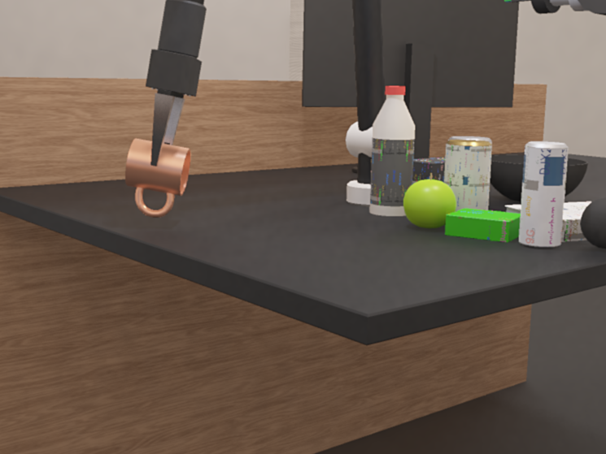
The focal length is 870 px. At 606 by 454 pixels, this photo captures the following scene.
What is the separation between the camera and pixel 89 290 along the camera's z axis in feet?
5.58

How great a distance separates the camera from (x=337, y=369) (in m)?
2.17

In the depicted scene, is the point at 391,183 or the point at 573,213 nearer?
the point at 573,213

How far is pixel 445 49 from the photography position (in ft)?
6.16

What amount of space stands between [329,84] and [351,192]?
415 mm

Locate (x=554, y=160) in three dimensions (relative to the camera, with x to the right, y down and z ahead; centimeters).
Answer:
(31.4, -8.3, 108.2)

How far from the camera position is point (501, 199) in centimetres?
154.6

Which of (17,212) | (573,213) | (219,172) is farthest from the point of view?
(219,172)

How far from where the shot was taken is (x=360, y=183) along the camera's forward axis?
1.44 meters

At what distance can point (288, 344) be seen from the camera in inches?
80.84

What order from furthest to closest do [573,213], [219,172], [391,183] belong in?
[219,172]
[391,183]
[573,213]

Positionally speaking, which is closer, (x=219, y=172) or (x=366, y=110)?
(x=366, y=110)

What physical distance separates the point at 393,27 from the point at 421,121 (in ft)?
0.68

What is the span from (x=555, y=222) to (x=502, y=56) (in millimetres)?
935

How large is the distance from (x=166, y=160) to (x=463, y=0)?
3.183 feet

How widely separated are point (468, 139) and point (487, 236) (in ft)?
0.69

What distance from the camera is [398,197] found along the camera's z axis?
52.54 inches

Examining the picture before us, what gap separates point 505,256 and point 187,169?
462 millimetres

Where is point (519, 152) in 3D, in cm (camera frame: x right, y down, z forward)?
(62.7, -21.7, 251.1)

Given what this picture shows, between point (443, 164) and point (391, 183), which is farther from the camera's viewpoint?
point (443, 164)

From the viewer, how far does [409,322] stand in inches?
32.57

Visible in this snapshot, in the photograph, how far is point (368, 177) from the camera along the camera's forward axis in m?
1.43

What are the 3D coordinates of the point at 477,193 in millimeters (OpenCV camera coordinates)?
(252, -48, 1254)
